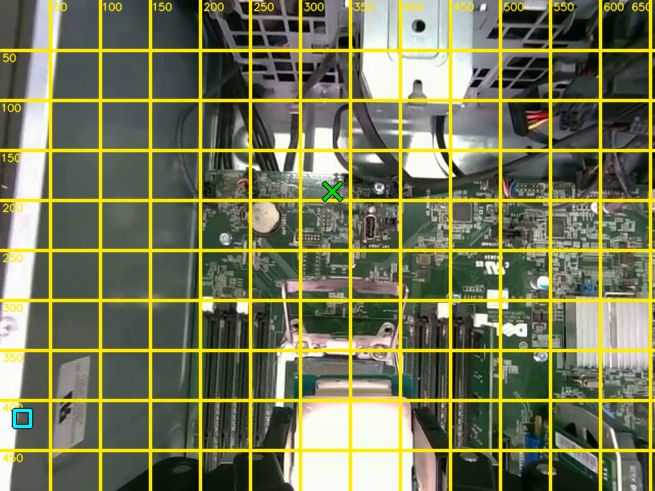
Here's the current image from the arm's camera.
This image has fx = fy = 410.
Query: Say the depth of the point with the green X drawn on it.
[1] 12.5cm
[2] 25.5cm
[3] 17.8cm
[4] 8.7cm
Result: 2
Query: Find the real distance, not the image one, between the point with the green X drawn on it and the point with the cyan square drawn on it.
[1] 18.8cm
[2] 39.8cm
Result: 1
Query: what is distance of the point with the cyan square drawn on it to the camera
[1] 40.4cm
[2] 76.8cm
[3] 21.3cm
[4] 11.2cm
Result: 4
